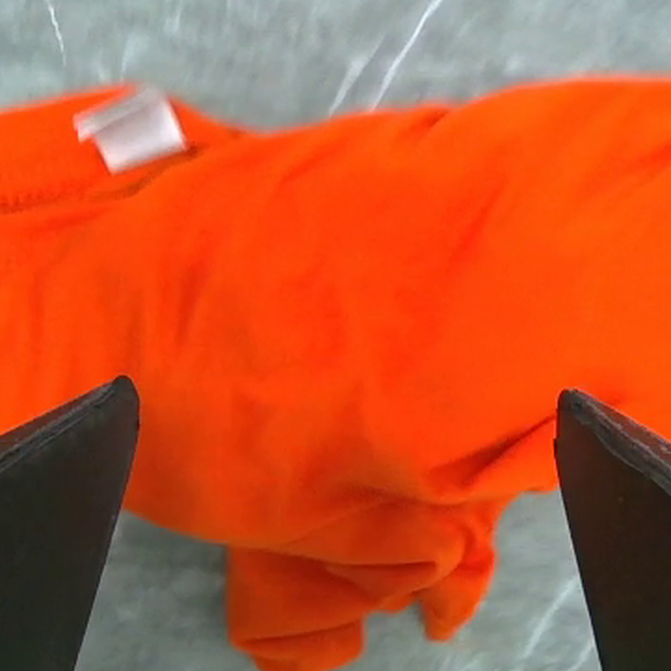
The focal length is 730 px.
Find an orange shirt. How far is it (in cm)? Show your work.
Pixel: (348, 307)
Endpoints: (377, 113), (389, 609)
Apparent size = sqrt((389 - 377)^2 + (609 - 113)^2) = 496 px
Physical size: about 18.5 cm
Distance from the camera = focal length * physical size / apparent size = 730 * 18.5 / 496 = 27.2 cm
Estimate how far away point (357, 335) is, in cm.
25.9
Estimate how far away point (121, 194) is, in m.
0.235
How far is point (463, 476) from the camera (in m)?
0.272
